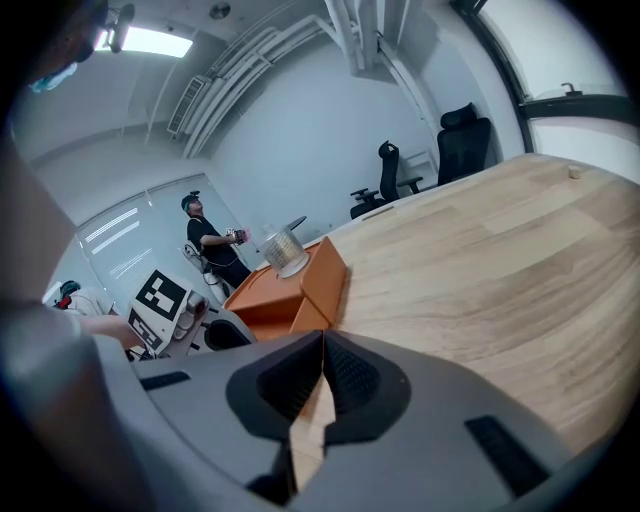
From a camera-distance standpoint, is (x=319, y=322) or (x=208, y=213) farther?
(x=208, y=213)

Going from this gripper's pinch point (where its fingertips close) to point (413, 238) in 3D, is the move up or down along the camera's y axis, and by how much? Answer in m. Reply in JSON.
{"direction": "up", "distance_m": 0.085}

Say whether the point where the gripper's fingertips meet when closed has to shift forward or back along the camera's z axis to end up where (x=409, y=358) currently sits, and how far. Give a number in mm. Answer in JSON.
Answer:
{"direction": "back", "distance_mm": 38}

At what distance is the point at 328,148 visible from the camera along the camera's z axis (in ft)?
5.625

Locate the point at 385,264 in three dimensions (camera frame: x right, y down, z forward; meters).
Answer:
(0.111, 0.017, 0.255)

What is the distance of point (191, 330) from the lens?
0.152m

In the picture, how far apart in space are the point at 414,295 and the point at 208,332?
28.7 cm

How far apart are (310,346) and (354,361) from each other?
0.084 feet

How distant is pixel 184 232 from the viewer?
167.3 centimetres

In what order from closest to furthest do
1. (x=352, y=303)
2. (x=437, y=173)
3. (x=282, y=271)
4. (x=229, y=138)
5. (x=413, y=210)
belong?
(x=352, y=303), (x=282, y=271), (x=413, y=210), (x=437, y=173), (x=229, y=138)

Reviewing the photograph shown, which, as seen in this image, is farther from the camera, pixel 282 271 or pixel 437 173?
pixel 437 173

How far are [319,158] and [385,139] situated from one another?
869 millimetres

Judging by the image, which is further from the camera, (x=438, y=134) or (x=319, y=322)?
(x=438, y=134)

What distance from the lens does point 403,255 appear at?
0.806 feet

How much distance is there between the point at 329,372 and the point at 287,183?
2.369 m

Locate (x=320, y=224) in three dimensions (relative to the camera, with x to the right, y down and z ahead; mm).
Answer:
(-30, -476, 2333)

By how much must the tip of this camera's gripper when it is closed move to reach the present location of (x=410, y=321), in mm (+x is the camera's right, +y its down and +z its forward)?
(106, 22, 42)

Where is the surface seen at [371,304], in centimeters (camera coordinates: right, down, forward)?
(6.9, 7.0, 20.0)

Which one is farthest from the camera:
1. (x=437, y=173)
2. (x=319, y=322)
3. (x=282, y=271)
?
(x=437, y=173)

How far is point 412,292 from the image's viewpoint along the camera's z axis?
17.8 centimetres

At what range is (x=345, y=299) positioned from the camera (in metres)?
0.237

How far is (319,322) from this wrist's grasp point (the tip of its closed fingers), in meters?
0.088

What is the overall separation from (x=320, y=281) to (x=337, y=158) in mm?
2019

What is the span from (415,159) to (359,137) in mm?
733

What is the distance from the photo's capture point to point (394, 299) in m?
0.185

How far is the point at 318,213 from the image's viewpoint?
2.237 meters

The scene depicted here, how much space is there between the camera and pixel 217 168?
7.197ft
